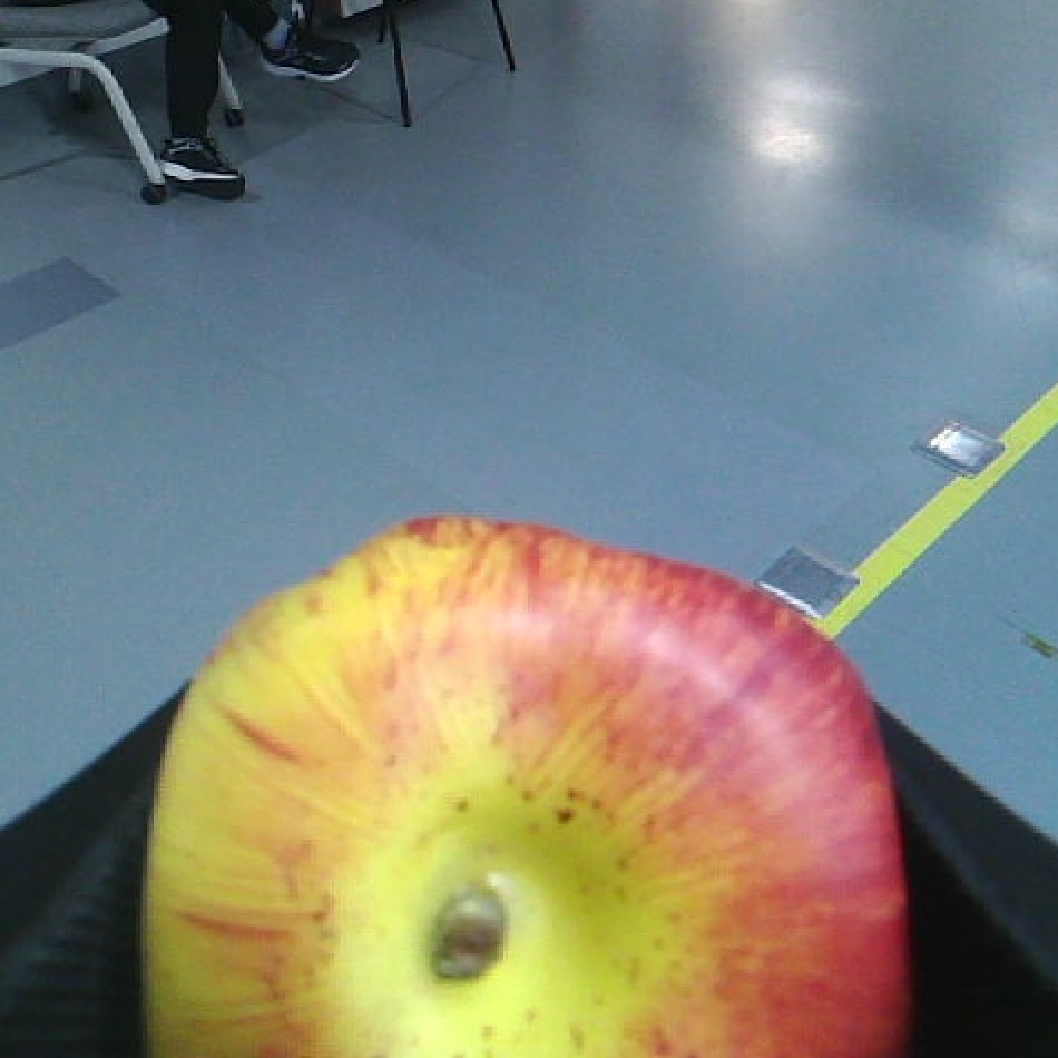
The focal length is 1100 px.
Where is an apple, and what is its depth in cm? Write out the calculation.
Location: (517, 789)
Edge pixels: (159, 787), (889, 787)
Size in the image = 889 − 159 = 730 px
True size ≈ 5.9 cm
Distance = focal length × true size ÷ size in the image = 1100 × 5.9 ÷ 730 = 8.9 cm
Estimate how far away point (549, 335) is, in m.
2.236
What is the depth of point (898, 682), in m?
1.539
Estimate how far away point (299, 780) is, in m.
0.086
